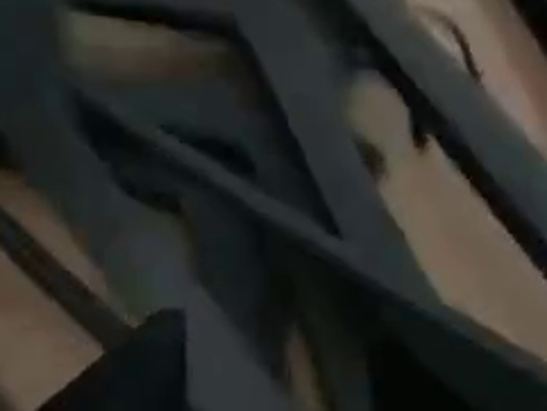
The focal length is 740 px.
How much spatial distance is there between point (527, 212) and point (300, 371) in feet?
0.258

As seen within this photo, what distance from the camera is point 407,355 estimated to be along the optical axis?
0.089 meters

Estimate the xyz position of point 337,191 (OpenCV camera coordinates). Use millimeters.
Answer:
(19, -4, 238)

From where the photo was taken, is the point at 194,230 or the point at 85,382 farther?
the point at 194,230

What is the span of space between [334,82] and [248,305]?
8.8cm

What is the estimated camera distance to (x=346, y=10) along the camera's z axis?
27.8 centimetres

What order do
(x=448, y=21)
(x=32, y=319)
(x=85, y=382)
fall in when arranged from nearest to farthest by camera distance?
(x=85, y=382), (x=32, y=319), (x=448, y=21)

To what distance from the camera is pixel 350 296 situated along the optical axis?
221mm

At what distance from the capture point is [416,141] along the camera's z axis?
0.915ft

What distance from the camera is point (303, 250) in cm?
22.8

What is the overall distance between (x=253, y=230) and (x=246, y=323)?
0.102ft

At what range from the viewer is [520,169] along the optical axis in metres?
0.223

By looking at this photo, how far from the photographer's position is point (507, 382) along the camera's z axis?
82mm

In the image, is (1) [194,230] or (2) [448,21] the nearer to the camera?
(1) [194,230]

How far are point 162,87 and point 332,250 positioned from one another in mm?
94

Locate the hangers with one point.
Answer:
[221, 139]

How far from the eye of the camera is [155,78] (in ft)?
0.892

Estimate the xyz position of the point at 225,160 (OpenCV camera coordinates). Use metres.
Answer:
(-0.017, -0.016, 0.257)
